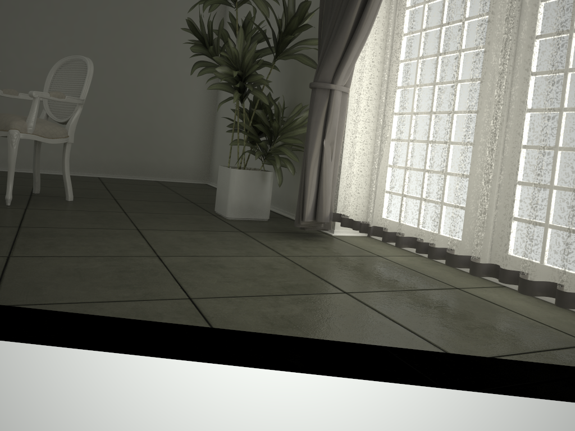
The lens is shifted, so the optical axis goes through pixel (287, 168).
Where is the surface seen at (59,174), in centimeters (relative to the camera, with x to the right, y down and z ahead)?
(-241, 7, 524)

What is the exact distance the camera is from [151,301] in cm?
161

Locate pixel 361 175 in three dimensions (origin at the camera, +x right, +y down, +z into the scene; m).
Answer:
(0.44, 0.04, 2.90)

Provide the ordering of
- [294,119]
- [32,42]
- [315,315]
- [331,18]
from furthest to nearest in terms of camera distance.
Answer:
[32,42], [294,119], [331,18], [315,315]

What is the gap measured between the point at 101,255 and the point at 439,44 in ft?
6.14

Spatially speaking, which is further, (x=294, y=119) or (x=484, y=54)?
(x=294, y=119)

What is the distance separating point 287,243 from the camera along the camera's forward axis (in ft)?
9.24

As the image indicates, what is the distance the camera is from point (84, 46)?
5.28 m

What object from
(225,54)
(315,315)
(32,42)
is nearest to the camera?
(315,315)

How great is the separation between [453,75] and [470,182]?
495mm

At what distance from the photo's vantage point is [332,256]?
8.51 feet

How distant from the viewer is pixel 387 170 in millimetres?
2718

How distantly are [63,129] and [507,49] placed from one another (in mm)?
2846

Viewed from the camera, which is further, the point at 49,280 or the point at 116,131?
the point at 116,131

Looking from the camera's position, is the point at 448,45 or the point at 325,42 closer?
the point at 448,45

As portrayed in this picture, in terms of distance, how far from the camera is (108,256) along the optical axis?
6.97 feet

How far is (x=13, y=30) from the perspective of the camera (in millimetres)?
4992

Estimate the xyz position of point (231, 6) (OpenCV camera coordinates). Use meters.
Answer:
(-0.38, -1.10, 3.36)

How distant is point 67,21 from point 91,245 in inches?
148

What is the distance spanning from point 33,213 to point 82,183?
70.5 inches

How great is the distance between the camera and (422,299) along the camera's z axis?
6.41ft

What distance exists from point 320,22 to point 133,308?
229 centimetres

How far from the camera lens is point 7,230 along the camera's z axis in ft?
7.92
